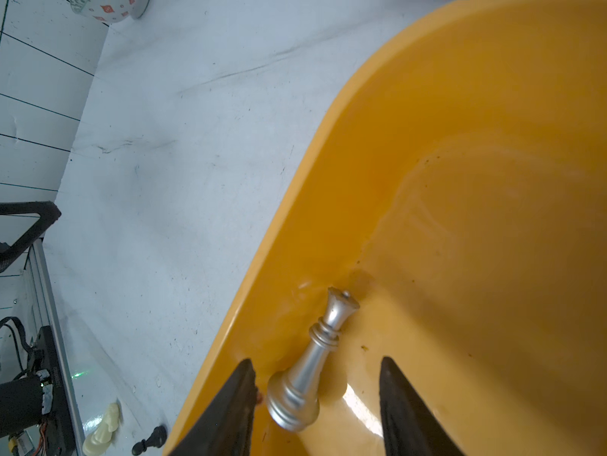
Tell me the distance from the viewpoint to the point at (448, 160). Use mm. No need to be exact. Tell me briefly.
Maybe 113 mm.
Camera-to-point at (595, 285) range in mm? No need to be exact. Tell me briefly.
That's 85 mm.
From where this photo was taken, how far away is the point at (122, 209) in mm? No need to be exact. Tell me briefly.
319 mm from the camera.
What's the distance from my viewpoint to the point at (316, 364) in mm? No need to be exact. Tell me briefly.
Maybe 130 mm.
